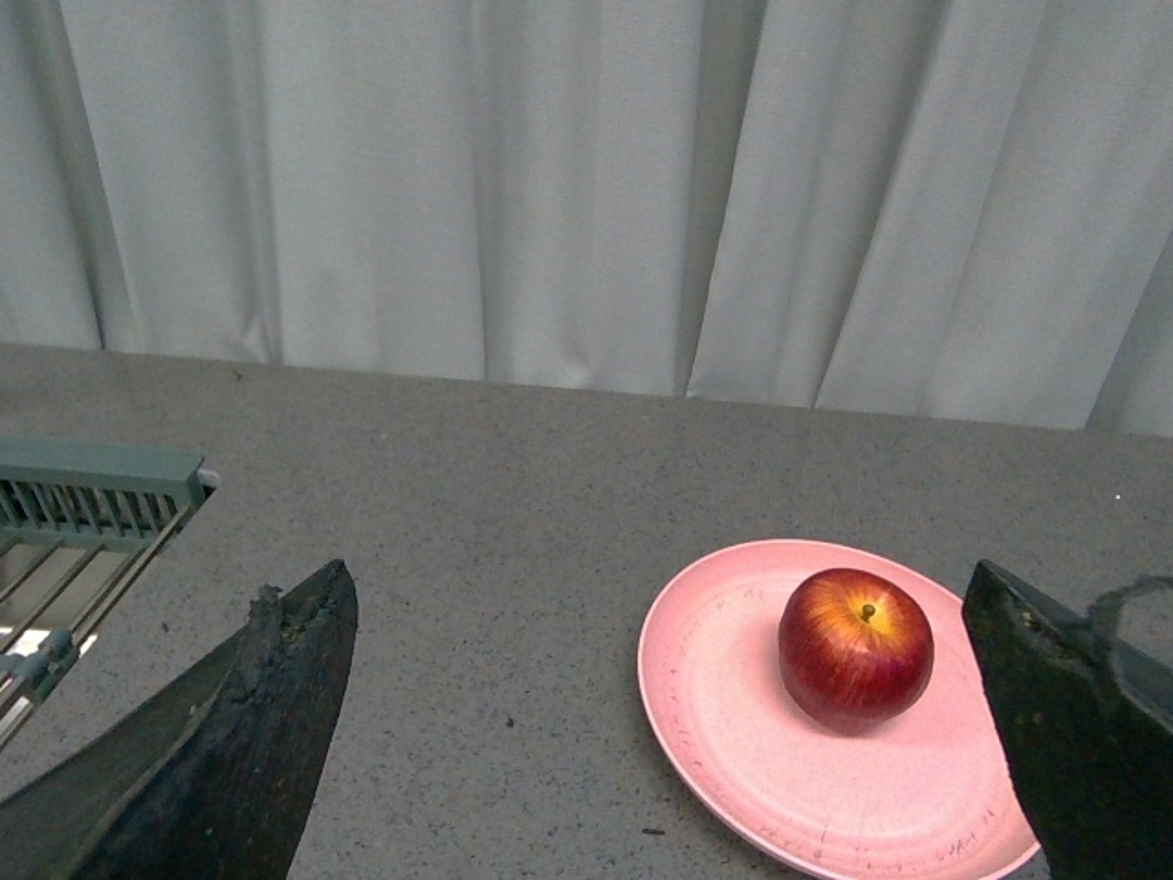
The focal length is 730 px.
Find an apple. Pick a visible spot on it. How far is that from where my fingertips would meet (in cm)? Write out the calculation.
Where the fingertips would meet: at (659, 584), depth ≈ 10.2 cm
Apple: at (853, 633), depth ≈ 37.5 cm
Ahead = object depth - fingertip depth = 37.5 - 10.2 = 27.3 cm
Right of the fingertips ≈ 12.8 cm
Down from the fingertips ≈ 7.5 cm
Distance = sqrt(ahead^2 + right^2 + down^2) = sqrt(27.3^2 + 12.8^2 + 7.5^2) = 31.1 cm
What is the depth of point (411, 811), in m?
0.361
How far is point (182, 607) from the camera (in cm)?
47.3
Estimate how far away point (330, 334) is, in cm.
73.7
